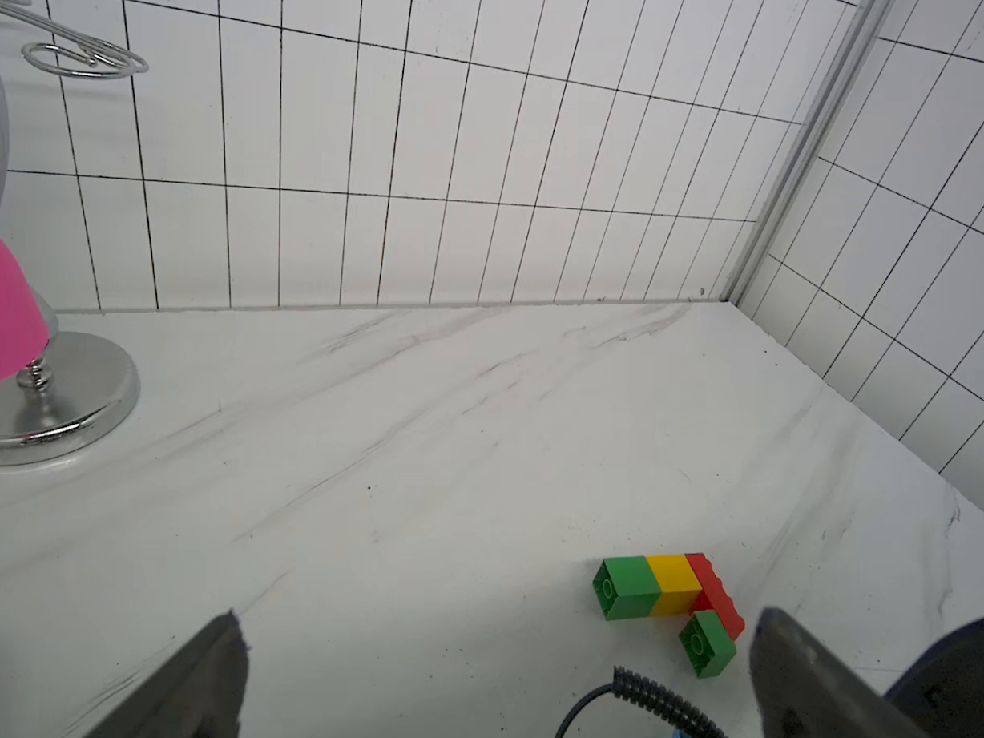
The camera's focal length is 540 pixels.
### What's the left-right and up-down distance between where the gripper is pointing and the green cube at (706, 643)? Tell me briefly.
17.0 cm right and 28.8 cm down in the gripper frame.

